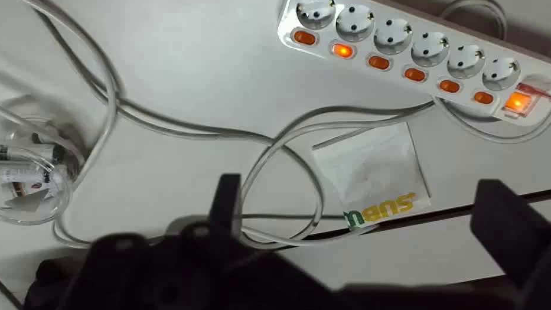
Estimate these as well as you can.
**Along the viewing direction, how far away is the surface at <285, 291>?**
about 8.6 centimeters

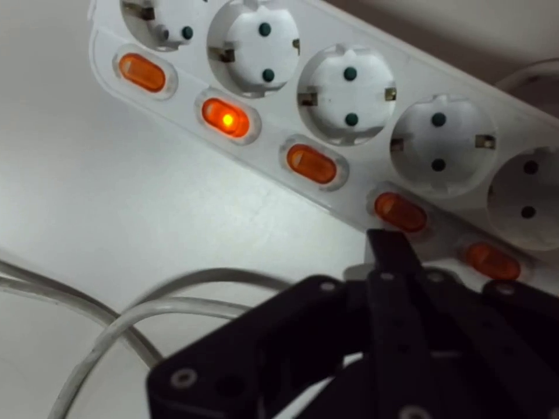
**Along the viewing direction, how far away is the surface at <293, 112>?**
about 17.4 centimeters

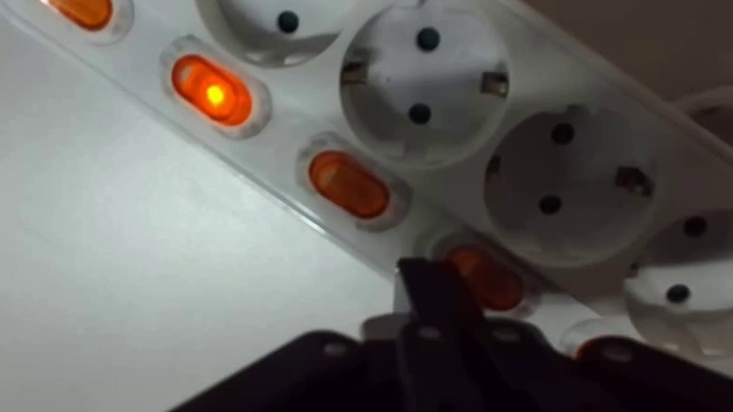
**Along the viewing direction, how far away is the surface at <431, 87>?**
about 17.1 centimeters

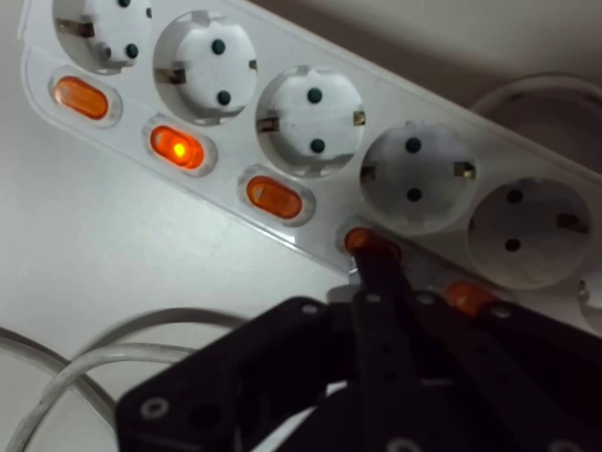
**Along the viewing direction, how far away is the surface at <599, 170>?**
about 19.5 centimeters

